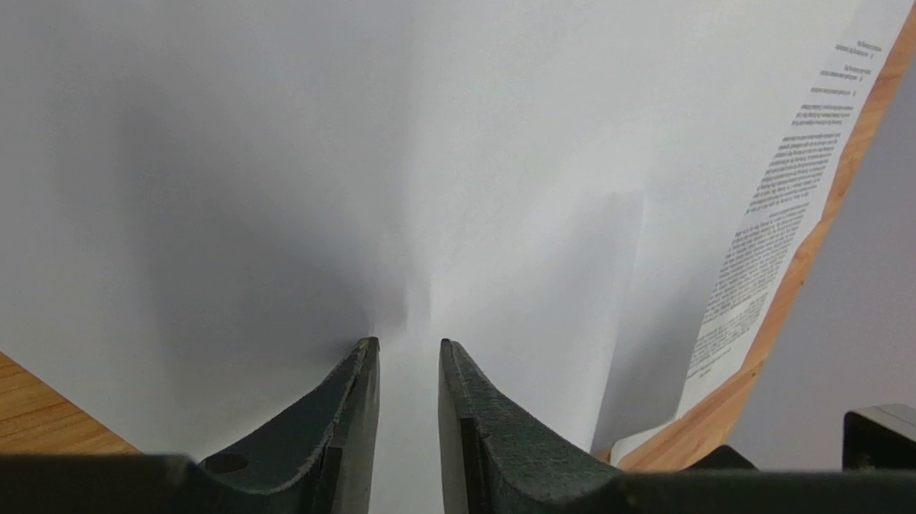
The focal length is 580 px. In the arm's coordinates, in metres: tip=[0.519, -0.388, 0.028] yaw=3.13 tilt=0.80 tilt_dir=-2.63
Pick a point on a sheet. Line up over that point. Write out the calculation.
Sheet: at (788, 201)
Spot straight below the gripper: (392, 344)
Gap right in the image ≈ 0.314 m
Gap up in the image ≈ -0.036 m (measured in the arm's xy plane; from this camera angle, the point appears above the landing spot)
Image right, in the arm's axes = (cos(yaw), sin(yaw)) = (cos(3.13), sin(3.13)) = (-1.000, 0.012)
Image up, in the arm's axes = (-sin(yaw), cos(yaw)) = (-0.012, -1.000)
Move = gap right × image right + gap up × image up = 0.314 × (-1.000, 0.012) + (-0.036) × (-0.012, -1.000) = (-0.314, 0.040) m
Goal = tip + move = (0.519, -0.388) + (-0.314, 0.040) = (0.205, -0.348) m
Length of the move = √((-0.314)² + 0.040²) = 0.317 m
Lined up before moving (within 0.02 m)? 0.317 ≥ 0.02, so no
